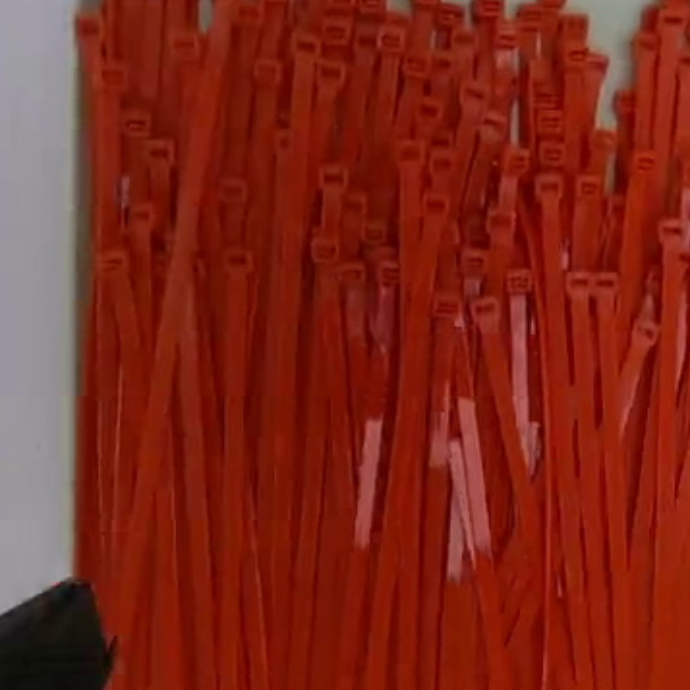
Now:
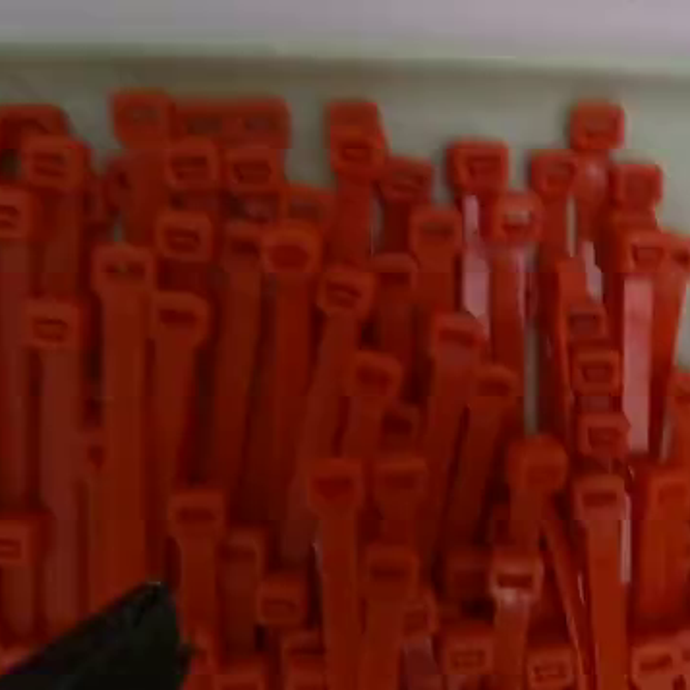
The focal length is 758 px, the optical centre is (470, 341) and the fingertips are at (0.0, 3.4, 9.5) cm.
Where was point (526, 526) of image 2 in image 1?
[508, 195]
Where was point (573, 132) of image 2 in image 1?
out of view
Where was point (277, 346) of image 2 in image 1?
[380, 92]
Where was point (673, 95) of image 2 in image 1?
out of view
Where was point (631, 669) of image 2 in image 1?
[565, 284]
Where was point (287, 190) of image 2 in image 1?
[389, 13]
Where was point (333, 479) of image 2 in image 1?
[408, 151]
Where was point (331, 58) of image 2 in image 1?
out of view
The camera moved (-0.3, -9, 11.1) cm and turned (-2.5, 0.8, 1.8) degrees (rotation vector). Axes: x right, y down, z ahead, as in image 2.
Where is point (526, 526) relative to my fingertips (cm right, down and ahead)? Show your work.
Same point in image 1: (508, 195)
Lens distortion: small
With the camera's turn undone = (508, 195) rotated by (2.5, -0.8, -1.8) degrees = (493, 160)
Disparity in y = 160 - 526 = -366 px
Pixels from centre = 160 - 341 = -181 px
Depth = (focal length · move down - pixels from centre · move ahead) / disparity = (758 · (-9) - (-181) · 11.1) / (-366) = (-6822 - (-2009.1)) / (-366) = -4812.9 / (-366) = 13.1 cm
Right of the camera = (x - centre x) · depth / focal length = (526 - 470) · 13.1 / 758 = 1.0 cm
Down from the camera = (y - centre y) · depth / focal length = (526 - 341) · 13.1 / 758 = 3.2 cm
From the fingertips = (right, down, depth) - fingertips = (1.0, 3.2, 13.1) - (0.0, 3.4, 9.5) = (1.0, -0.2, 3.6) cm
Between the fingers? no
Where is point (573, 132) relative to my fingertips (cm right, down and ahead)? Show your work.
Same point in image 1: out of view, so can't triangulate
Estimated depth ≈ 13.6 cm
Right of the camera = (x - centre x) · depth / focal length = (573 - 470) · 13.6 / 758 = 1.8 cm
Down from the camera = (y - centre y) · depth / focal length = (132 - 341) · 13.6 / 758 = -3.7 cm
From the fingertips = (right, down, depth) - fingertips = (1.8, -3.7, 13.6) - (0.0, 3.4, 9.5) = (1.8, -7.1, 4.1) cm
Between the fingers? no
